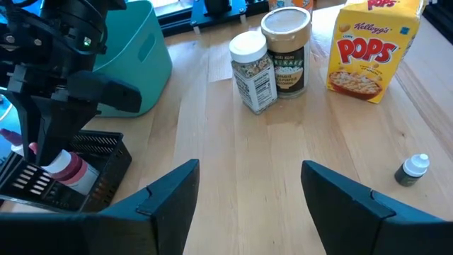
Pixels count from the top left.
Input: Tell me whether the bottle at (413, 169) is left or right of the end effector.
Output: Right
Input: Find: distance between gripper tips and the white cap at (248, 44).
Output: 201 millimetres
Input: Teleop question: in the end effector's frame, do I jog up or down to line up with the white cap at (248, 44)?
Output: Up
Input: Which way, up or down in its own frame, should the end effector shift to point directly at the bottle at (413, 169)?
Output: Down
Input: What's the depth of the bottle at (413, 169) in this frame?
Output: 217 millimetres
